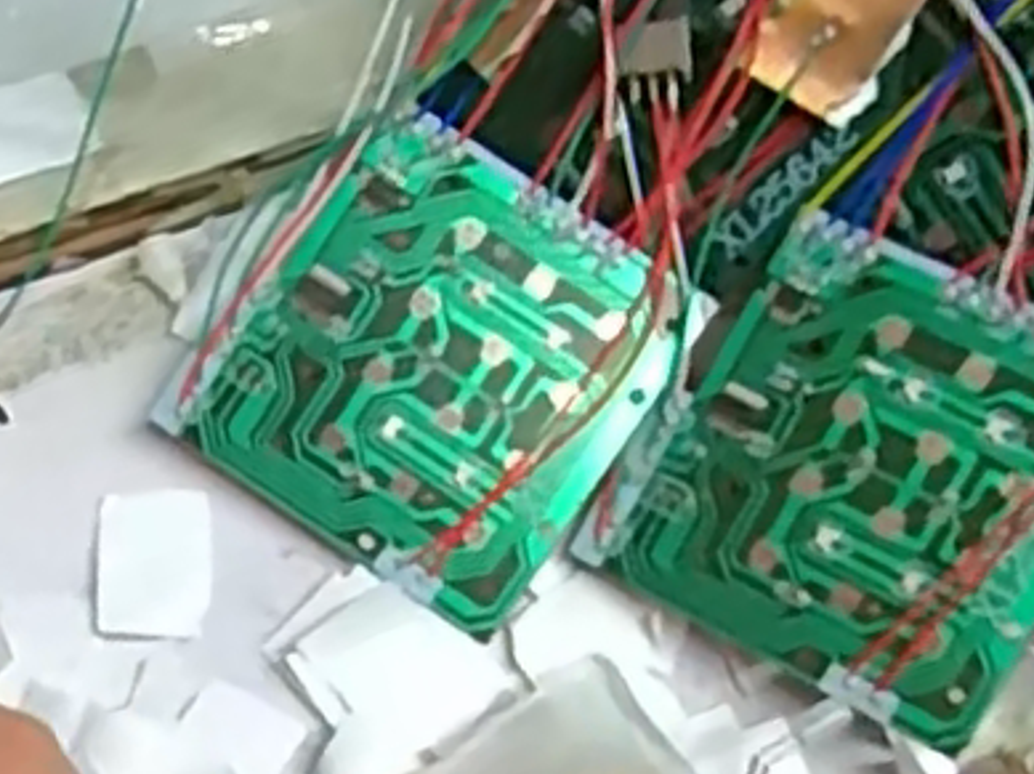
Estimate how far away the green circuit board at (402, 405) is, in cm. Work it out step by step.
Endpoints: (547, 190), (317, 537)
Actual span ≈ 7.5 cm
Span in the image = √((547 − 317)² + (537 − 190)²) = 416 px
Focal length ≈ 1600 px
Depth = focal length × actual span / span in the image = 1600 × 7.5 / 416 = 28.8 cm
